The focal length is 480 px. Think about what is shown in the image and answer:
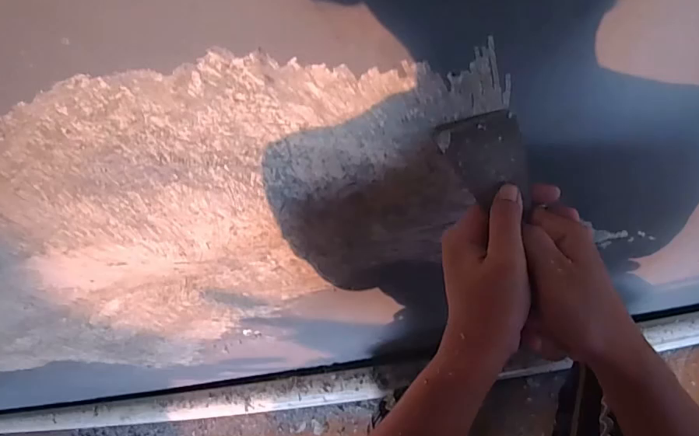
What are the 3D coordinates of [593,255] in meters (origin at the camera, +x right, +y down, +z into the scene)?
(0.157, 0.019, 0.280)

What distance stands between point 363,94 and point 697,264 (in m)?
0.56

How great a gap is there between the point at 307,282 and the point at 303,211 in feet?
0.49

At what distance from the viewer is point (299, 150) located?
1.147ft

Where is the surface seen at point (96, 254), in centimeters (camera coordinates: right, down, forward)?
(-25.5, 2.5, 43.6)

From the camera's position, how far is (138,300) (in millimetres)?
544

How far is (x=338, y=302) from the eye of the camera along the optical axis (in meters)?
0.61

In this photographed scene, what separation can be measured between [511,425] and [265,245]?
0.56m

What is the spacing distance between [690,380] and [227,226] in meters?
0.82

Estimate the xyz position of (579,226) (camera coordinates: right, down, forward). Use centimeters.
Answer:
(15.2, 0.0, 29.4)

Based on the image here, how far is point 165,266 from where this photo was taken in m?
0.48

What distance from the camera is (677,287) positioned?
597 millimetres

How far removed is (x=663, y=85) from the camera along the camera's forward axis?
0.28m

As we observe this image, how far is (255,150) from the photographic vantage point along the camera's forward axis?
1.133 ft

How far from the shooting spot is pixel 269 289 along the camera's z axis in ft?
1.82

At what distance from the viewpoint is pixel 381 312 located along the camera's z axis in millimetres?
644
